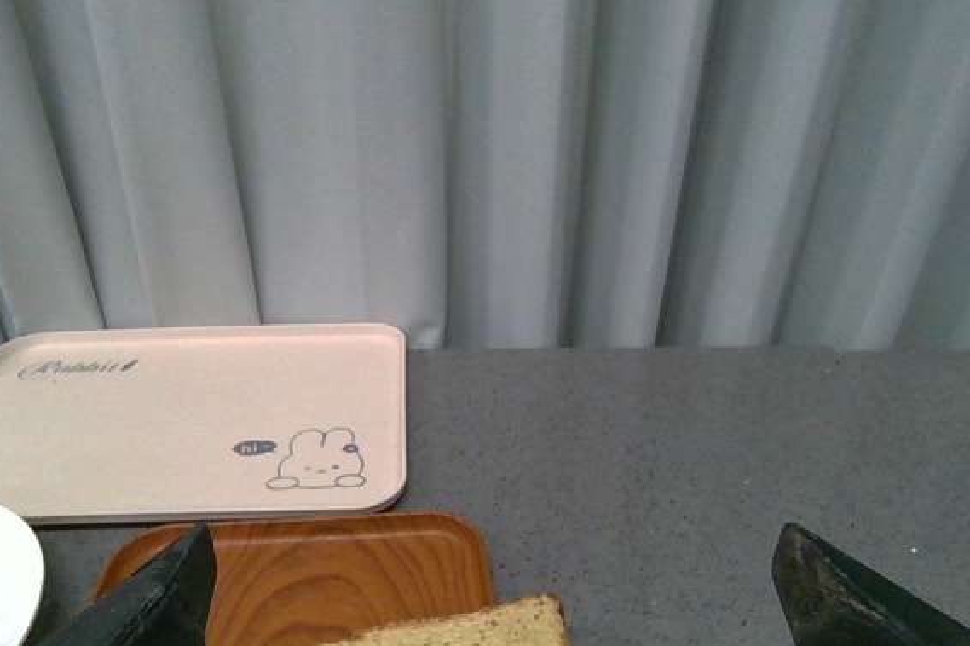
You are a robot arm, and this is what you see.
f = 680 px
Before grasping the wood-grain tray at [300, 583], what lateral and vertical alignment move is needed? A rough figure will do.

The in-plane displacement between the gripper axis and the wood-grain tray at [300, 583] amounts to 81 millimetres to the left and 228 millimetres down.

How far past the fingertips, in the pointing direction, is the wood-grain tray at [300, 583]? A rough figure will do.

Projected onto the approach axis, the distance from the fingertips to the wood-grain tray at [300, 583] comes to 210 millimetres.

